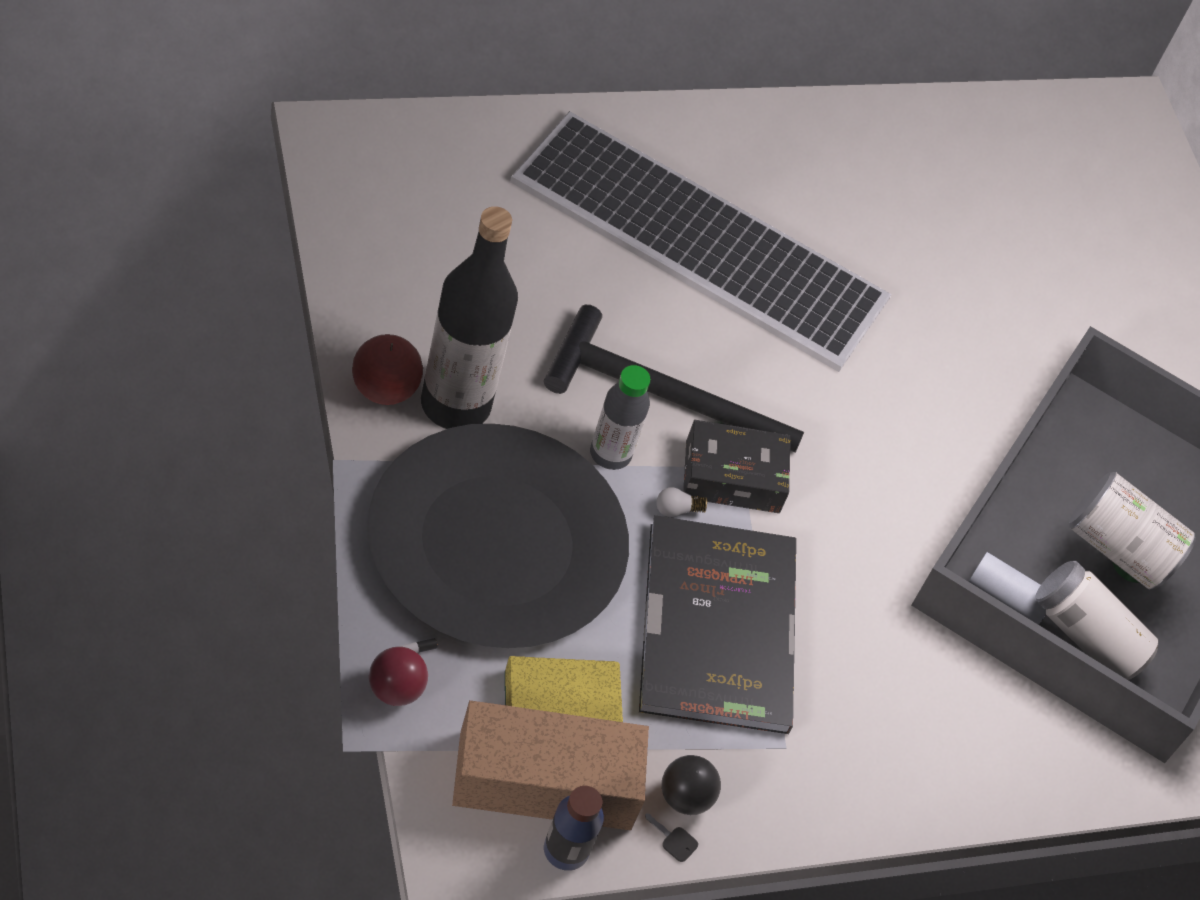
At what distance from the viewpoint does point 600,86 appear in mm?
3598

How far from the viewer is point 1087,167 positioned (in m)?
2.72

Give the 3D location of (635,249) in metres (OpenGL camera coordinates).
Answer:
(0.040, 0.226, -2.498)

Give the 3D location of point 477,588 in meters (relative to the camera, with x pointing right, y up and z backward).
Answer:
(-0.122, -0.138, -2.217)

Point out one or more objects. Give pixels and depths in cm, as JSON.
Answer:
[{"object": "box", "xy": [549, 762], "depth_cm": 205.3}, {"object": "key", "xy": [676, 840], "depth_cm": 210.2}]

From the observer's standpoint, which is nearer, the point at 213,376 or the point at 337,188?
the point at 337,188

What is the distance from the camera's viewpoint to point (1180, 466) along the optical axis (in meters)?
2.47

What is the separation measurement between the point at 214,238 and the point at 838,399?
3.969ft

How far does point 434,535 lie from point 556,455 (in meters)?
0.16

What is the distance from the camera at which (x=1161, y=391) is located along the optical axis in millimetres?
2464

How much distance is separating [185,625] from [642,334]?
83.5 cm

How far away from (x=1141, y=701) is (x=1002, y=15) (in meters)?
1.95

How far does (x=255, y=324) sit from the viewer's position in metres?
3.21

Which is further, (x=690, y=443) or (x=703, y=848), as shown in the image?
(x=690, y=443)

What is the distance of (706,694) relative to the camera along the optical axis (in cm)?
218.0

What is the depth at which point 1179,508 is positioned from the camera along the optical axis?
243.8 centimetres

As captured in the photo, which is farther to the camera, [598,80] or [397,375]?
[598,80]

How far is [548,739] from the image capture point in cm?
206.6
